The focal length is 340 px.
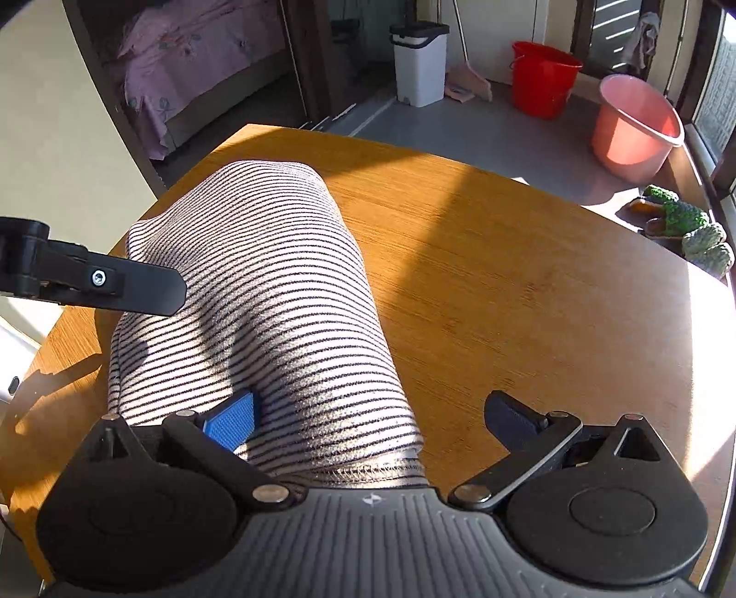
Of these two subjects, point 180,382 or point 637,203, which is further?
point 637,203

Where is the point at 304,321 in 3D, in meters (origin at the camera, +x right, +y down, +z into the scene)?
(-0.026, 0.003, 0.128)

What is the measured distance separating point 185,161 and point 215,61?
0.505 meters

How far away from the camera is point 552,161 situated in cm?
108.5

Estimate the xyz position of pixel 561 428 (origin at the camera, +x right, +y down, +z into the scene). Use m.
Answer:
(0.050, 0.031, 0.077)

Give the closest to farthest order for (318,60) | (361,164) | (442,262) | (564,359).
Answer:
(564,359), (442,262), (361,164), (318,60)

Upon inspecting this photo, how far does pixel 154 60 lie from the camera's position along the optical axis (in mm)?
847

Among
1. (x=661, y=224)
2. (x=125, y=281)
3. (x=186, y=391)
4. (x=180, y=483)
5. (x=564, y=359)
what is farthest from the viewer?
(x=661, y=224)

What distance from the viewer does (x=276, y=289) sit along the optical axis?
0.436 feet

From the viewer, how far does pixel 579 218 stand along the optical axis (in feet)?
0.813

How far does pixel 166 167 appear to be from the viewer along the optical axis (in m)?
1.212

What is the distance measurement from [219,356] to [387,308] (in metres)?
0.117

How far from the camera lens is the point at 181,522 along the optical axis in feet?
0.150

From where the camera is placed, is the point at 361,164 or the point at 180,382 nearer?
the point at 180,382

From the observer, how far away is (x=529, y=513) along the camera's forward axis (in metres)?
0.050

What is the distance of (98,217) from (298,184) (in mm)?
644

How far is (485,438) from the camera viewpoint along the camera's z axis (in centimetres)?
17.2

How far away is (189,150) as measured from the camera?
126.3 cm

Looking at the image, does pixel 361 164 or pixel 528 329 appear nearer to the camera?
pixel 528 329

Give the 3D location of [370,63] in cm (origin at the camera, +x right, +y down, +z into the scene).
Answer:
(-1.6, -133.8, 149.1)

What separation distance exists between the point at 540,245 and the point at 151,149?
1515 millimetres

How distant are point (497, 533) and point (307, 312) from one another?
0.336 feet

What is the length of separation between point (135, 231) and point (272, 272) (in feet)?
0.484
